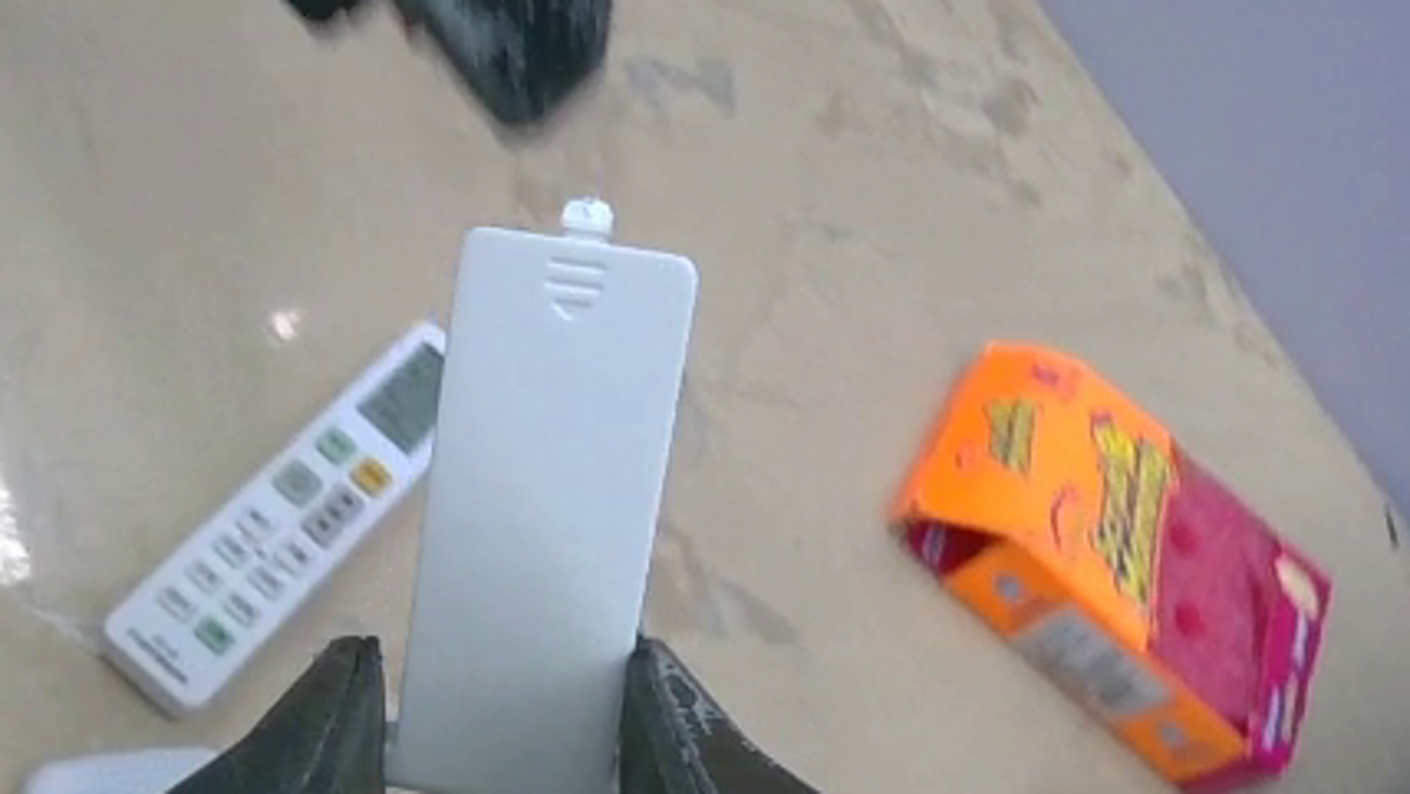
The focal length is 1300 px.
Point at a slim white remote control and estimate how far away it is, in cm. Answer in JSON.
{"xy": [186, 630], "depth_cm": 35.1}
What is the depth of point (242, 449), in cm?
39.9
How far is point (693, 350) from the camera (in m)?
0.486
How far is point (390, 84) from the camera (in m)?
0.483
